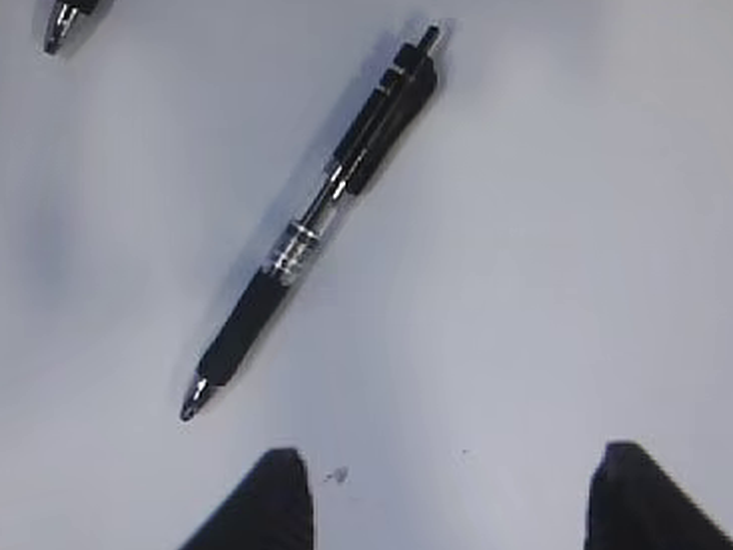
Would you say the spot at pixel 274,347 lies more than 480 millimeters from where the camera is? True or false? false
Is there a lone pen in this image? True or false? true
